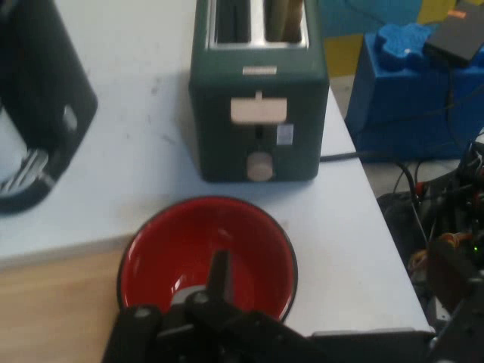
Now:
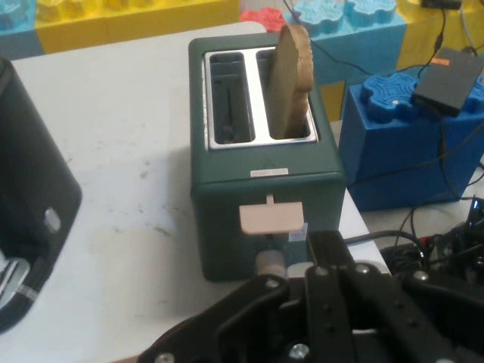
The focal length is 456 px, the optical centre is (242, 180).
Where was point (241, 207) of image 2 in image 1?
[232, 99]
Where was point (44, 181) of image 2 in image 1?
[63, 82]
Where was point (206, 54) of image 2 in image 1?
out of view
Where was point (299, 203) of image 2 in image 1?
[284, 99]
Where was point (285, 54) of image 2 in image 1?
out of view
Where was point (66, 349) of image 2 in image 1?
[78, 227]
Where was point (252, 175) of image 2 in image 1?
[244, 71]
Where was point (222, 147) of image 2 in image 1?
[220, 48]
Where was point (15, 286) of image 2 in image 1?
[35, 172]
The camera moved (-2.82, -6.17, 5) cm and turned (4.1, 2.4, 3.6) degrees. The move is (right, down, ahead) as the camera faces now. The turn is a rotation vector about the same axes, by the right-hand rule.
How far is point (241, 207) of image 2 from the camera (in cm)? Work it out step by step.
In image 1: (232, 99)
Lens distortion: small
Corrected for the turn = (232, 99) rotated by (-4.1, -2.4, -3.6) degrees = (209, 134)
Disparity in y = 134 - 207 = -73 px
Pixels from centre = 134 - 180 = -46 px
Depth = (focal length * move down - pixels from centre * move ahead) / disparity = (456 * (-6.17) - (-46) * 5) / (-73) = (-2813.52 - (-230)) / (-73) = -2583.52 / (-73) = 35.4 cm
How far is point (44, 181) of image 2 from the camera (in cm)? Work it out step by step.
In image 1: (63, 82)
Lens distortion: small
Corrected for the turn = (63, 82) rotated by (-4.1, -2.4, -3.6) degrees = (38, 126)
Disparity in y = 126 - 181 = -55 px
Pixels from centre = 126 - 180 = -54 px
Depth = (focal length * move down - pixels from centre * move ahead) / disparity = (456 * (-6.17) - (-54) * 5) / (-55) = (-2813.52 - (-270)) / (-55) = -2543.52 / (-55) = 46.2 cm
